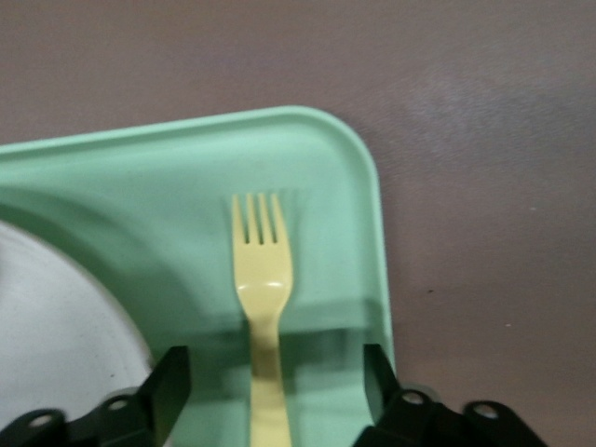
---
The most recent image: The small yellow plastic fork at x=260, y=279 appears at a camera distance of 0.154 m.
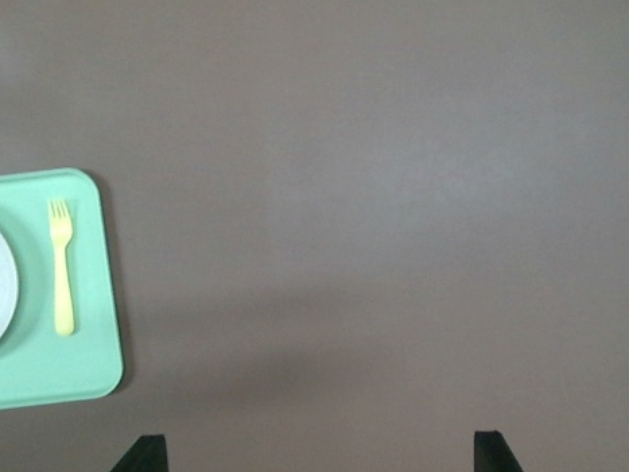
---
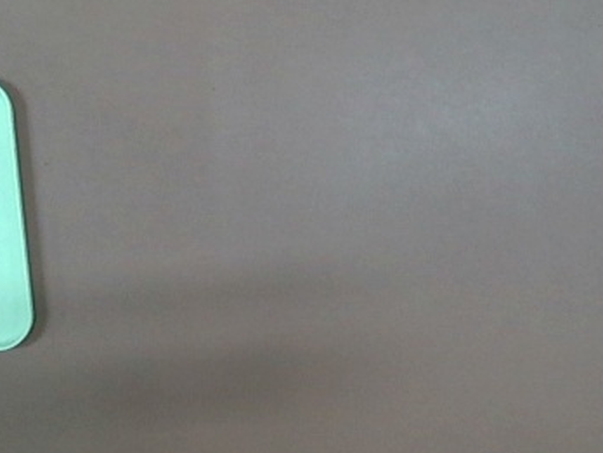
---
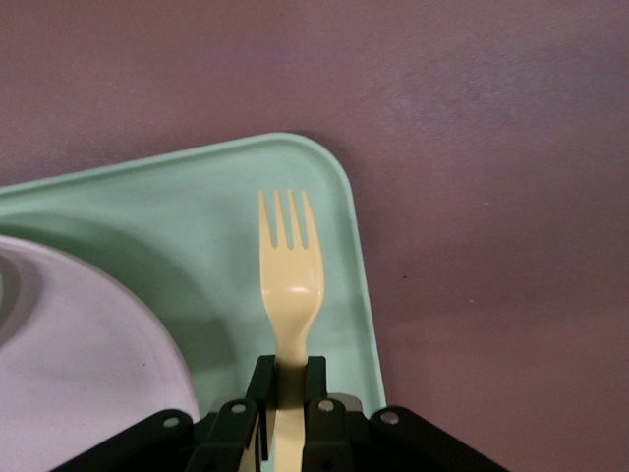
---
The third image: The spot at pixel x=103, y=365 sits 0.670 m from the camera.
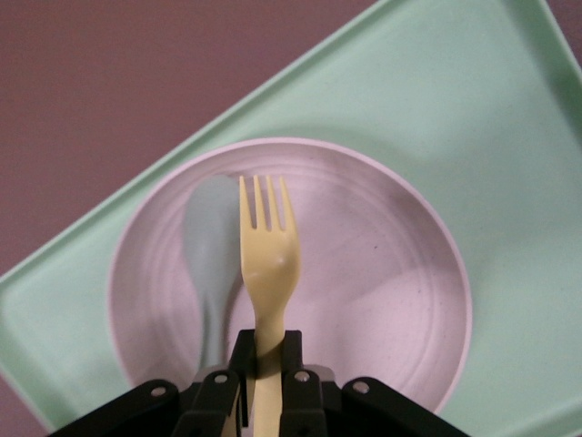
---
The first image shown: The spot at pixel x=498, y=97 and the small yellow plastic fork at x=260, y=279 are 0.127 m apart.
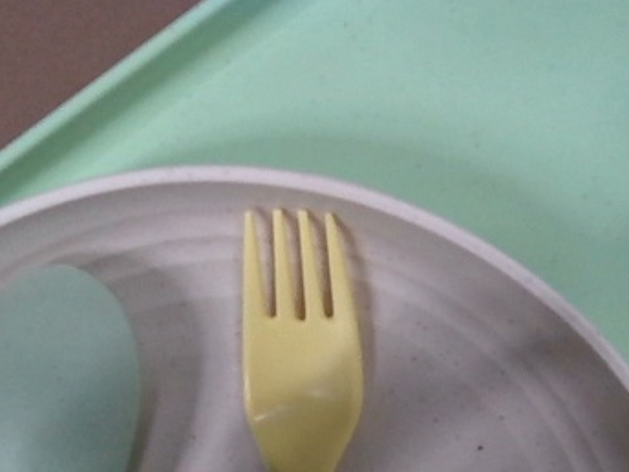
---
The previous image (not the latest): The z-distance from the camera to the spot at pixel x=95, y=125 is 0.206 m.
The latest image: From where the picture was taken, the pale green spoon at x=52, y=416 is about 0.144 m away.
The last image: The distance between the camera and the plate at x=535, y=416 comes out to 0.147 m.
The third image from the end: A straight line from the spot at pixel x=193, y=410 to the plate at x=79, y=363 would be 0.071 m long.
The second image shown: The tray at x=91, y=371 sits 0.624 m from the camera.
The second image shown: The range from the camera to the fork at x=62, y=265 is 0.624 m.
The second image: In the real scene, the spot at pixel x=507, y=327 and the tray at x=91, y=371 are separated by 0.489 m, point to point.
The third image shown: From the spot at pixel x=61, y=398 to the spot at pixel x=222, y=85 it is 0.347 m.
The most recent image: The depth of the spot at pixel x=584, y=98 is 0.145 m.
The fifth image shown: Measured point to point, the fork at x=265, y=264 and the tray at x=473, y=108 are 0.137 m apart.
